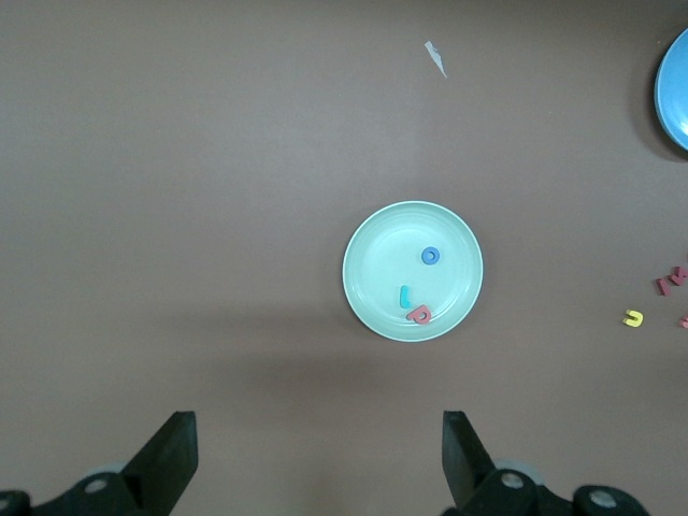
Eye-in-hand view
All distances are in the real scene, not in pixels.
Q1. Can you estimate how far the point at [104, 401] is from the point at [376, 268]? No need to be exact. Answer in a sentence.
A1. The Euclidean distance from the point at [376, 268] to the point at [104, 401] measures 433 millimetres.

Q2. Could you estimate how far the point at [426, 330] is from the camera? No need to be exact. Answer in a sentence.
A2. The point at [426, 330] appears at a camera distance of 590 millimetres.

Q3. Distance of the point at [380, 311] from the lens? No need to be exact. Answer in a sentence.
A3. From the lens, the point at [380, 311] is about 598 millimetres away.

Q4. Let me know the depth of the point at [147, 475]. No need to be exact. Answer in a sentence.
A4. Relative to the camera, the point at [147, 475] sits at a depth of 115 millimetres.

